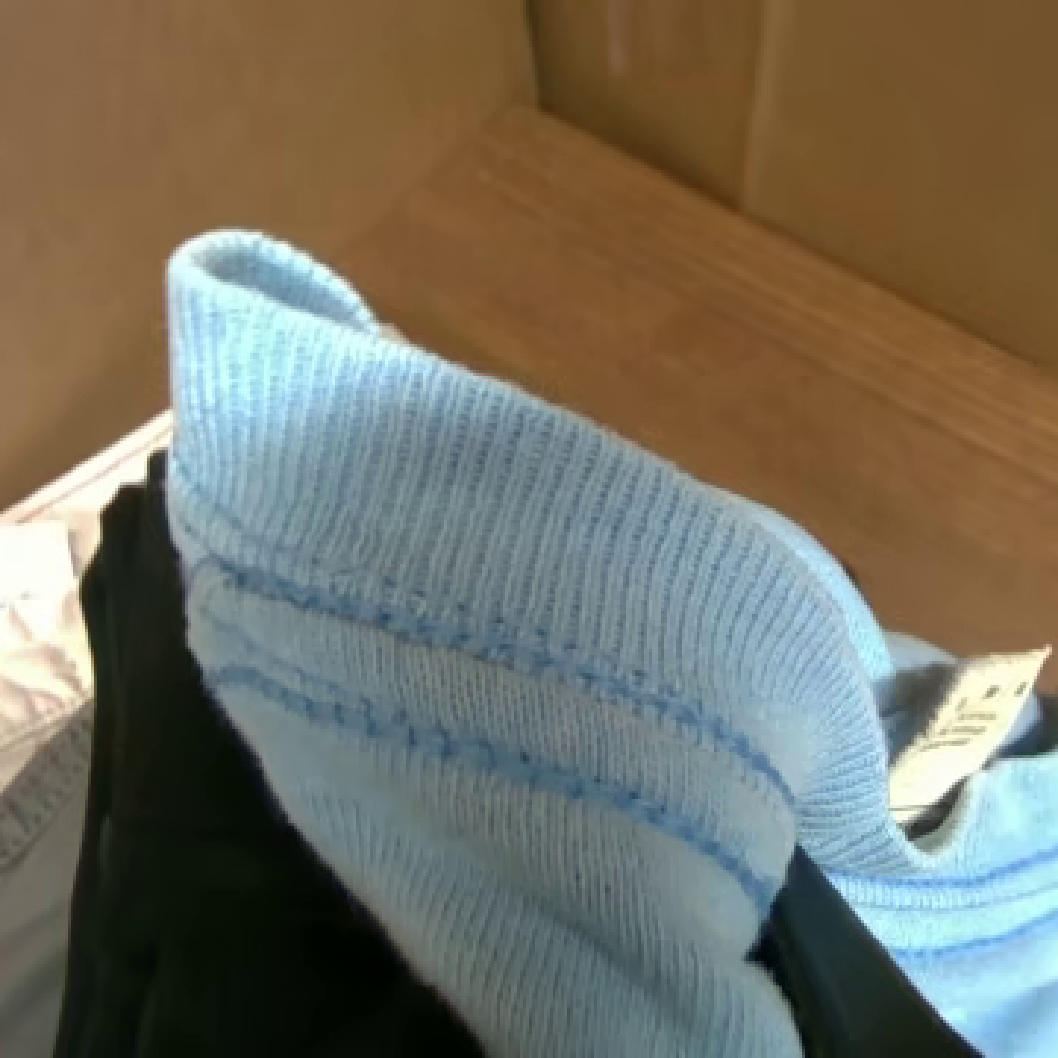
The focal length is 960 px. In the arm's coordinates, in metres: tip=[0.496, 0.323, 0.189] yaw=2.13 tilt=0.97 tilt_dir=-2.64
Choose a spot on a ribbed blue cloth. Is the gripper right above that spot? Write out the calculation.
Ribbed blue cloth: at (548, 662)
Going straight down, the gripper lands at: (604, 997)
Offset right in the picture ≈ -0.011 m
Offset up in the picture ≈ 0.011 m
Picture right, in the arm's axes = (cos(yaw), sin(yaw)) = (cos(2.13), sin(2.13)) = (-0.531, 0.848)
Picture up, in the arm's axes = (-sin(yaw), cos(yaw)) = (-0.848, -0.531)
Move = offset right × picture right + offset up × picture up = -0.011 × (-0.531, 0.848) + 0.011 × (-0.848, -0.531) = (-0.003, -0.015) m
Goal = tip + move = (0.496, 0.323) + (-0.003, -0.015) = (0.493, 0.308) m
Length of the move = √((-0.003)² + (-0.015)²) = 0.015 m
Lined up (within 0.02 m)? 0.015 < 0.02, so yes
